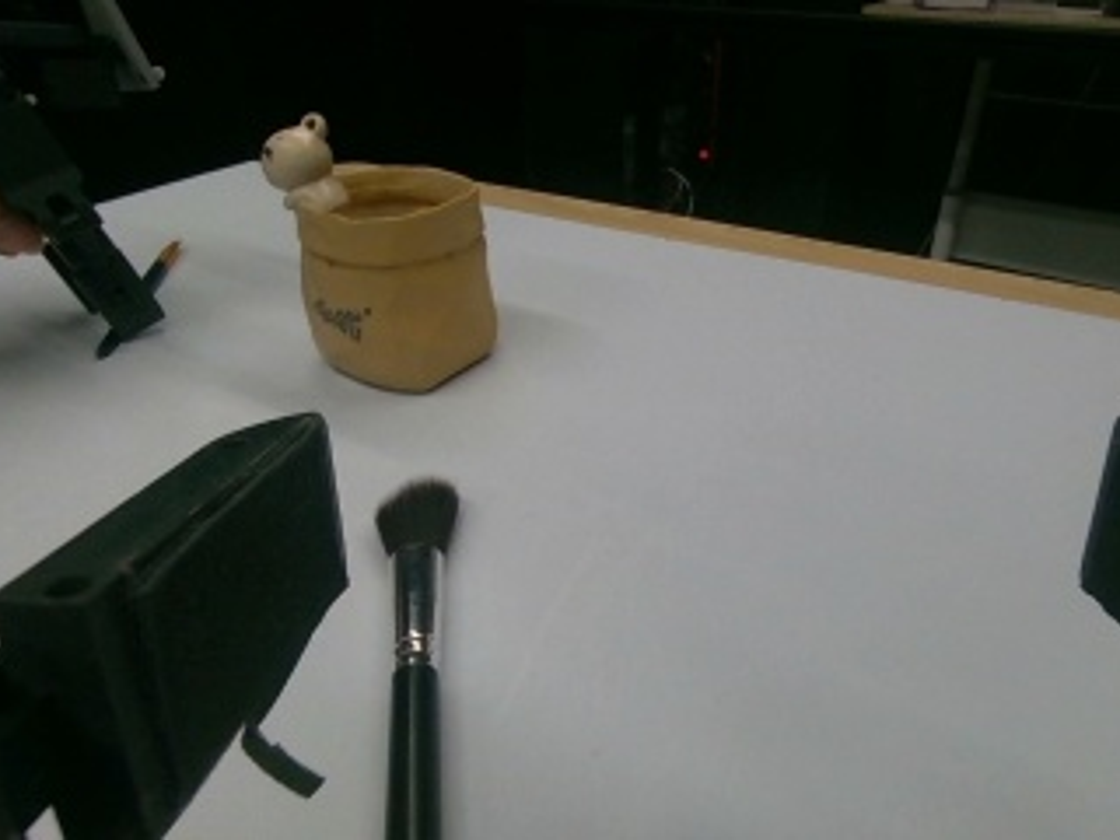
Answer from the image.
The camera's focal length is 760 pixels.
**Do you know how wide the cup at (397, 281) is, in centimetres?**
approx. 7.7 centimetres

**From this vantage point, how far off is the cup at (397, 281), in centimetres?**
approx. 29.8 centimetres

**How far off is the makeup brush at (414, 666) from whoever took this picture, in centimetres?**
approx. 19.3 centimetres

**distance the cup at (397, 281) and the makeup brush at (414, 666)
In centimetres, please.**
approx. 16.2 centimetres

